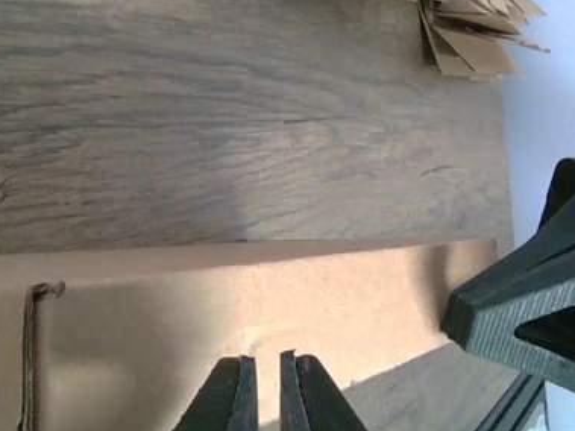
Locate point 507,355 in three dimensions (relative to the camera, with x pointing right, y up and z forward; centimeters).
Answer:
(6.4, -4.1, 17.8)

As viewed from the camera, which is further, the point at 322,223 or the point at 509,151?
the point at 509,151

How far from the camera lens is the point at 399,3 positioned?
1.567ft

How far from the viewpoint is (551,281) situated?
6.85 inches

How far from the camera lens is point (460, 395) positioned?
555mm

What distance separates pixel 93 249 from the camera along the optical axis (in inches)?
9.52

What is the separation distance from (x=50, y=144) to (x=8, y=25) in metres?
0.05

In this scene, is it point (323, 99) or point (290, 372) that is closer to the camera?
point (290, 372)

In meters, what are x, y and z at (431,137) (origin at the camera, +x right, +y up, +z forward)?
(0.126, 0.069, 0.521)

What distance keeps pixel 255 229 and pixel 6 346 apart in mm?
242

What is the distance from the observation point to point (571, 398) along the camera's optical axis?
76.1cm

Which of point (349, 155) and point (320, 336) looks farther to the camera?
point (349, 155)

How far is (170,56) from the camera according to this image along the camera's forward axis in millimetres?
278

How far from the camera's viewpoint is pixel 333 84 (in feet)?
1.29

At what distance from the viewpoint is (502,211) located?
2.218ft

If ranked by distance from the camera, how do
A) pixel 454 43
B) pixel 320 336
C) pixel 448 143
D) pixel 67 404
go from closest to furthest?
pixel 67 404, pixel 320 336, pixel 454 43, pixel 448 143

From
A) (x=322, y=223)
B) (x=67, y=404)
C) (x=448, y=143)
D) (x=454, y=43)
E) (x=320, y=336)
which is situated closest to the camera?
(x=67, y=404)

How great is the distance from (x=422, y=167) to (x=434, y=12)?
0.441 ft

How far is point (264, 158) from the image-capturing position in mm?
334

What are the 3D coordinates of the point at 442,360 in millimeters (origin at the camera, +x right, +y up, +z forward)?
(132, -123, 523)

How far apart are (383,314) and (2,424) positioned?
0.328 ft

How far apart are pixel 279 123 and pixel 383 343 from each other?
208mm

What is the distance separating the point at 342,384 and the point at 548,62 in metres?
0.66
